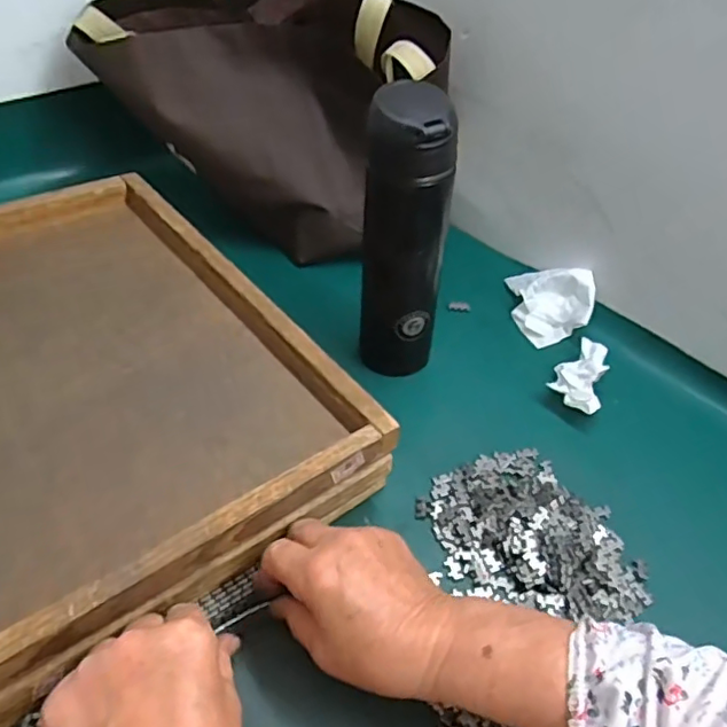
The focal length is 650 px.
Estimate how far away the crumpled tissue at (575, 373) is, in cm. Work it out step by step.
Opposite edges: (598, 342), (570, 408)
Real size ~ 6.3 cm
Apparent size = sqrt((598 - 570)**2 + (408 - 342)**2) = 72 px
Distance from the camera = focal length * real size / apparent size = 650 * 6.3 / 72 = 56.9 cm
